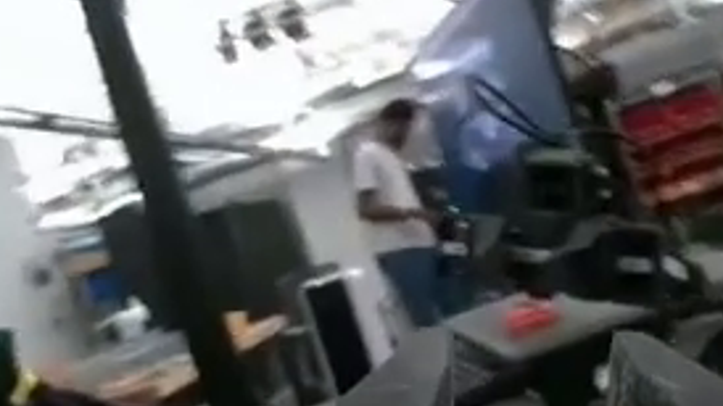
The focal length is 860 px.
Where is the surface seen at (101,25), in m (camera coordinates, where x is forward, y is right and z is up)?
(0.831, -0.242, 0.168)

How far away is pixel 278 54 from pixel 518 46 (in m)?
4.643

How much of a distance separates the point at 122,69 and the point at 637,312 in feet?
1.723

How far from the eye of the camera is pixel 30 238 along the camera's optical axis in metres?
5.822

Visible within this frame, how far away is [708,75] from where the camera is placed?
5.318 meters

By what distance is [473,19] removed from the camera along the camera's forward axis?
1387 millimetres

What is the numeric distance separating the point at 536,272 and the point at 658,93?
5.092m

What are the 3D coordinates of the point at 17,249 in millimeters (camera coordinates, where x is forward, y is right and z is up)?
(5746, -2219, -305)

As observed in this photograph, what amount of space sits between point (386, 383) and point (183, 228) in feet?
2.491

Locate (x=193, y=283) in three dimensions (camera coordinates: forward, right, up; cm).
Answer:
(81.9, -15.5, -7.7)

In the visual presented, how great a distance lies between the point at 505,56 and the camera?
4.304 ft

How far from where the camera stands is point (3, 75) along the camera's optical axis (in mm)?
5925

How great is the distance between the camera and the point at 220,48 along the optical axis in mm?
5817

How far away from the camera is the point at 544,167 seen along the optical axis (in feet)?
2.422

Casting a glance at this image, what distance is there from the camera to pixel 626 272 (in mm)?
637

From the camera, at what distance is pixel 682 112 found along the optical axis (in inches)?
207.96
